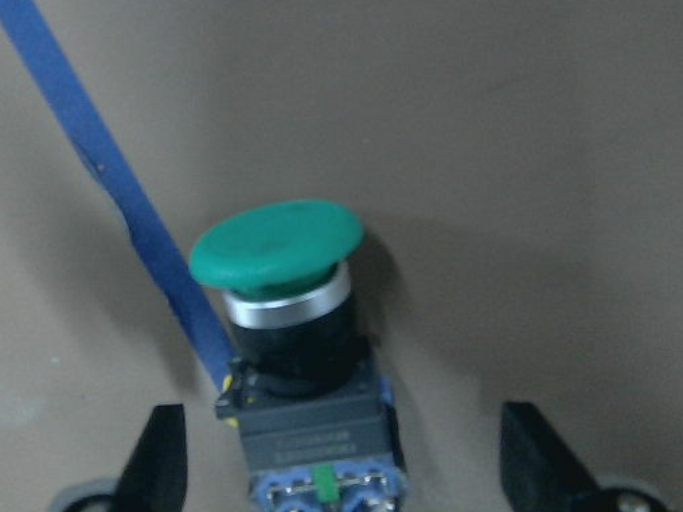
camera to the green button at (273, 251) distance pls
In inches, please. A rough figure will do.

about 5 in

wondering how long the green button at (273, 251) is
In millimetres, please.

about 37 mm

